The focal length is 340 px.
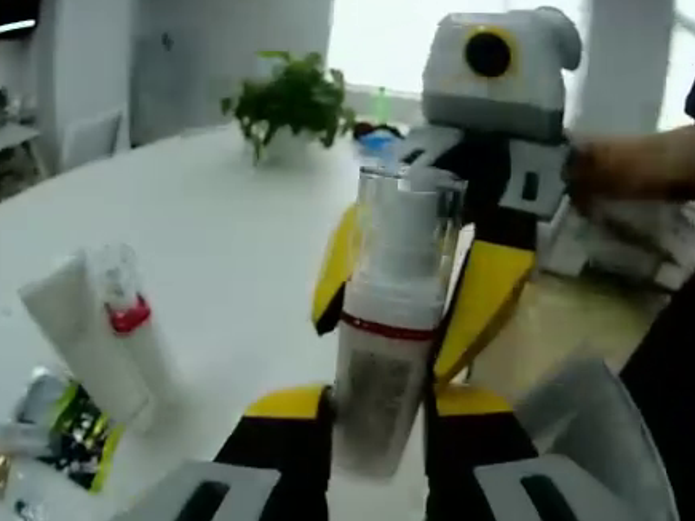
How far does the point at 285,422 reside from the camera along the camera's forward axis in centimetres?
9.0

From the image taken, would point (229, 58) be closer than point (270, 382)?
No

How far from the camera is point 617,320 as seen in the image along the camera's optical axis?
64.56 inches

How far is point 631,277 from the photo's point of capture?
185.7 centimetres

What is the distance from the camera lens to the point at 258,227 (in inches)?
24.98

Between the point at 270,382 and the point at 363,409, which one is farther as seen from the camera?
the point at 270,382

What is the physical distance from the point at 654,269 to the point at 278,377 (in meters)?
2.688

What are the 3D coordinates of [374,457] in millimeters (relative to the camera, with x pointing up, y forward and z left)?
(-70, 106, -9)

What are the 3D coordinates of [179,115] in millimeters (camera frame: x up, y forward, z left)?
(1362, 2814, 1663)

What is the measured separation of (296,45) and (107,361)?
2610 millimetres

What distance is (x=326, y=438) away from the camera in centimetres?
9.4

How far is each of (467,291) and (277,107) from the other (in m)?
0.854

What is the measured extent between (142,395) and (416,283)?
293 millimetres

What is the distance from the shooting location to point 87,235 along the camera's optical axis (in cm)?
53.4

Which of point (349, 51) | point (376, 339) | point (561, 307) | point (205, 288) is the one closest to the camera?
point (376, 339)

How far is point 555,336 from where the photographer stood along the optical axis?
61.04 inches

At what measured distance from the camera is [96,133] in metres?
0.938

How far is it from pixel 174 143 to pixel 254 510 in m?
1.325

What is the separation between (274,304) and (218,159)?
704 mm

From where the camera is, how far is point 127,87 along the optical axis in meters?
2.255

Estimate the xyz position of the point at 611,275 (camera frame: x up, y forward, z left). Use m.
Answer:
(-0.169, 2.046, -2.017)

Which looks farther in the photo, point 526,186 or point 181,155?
point 181,155

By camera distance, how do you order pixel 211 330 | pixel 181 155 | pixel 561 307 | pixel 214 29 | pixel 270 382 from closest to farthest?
pixel 270 382
pixel 211 330
pixel 181 155
pixel 561 307
pixel 214 29
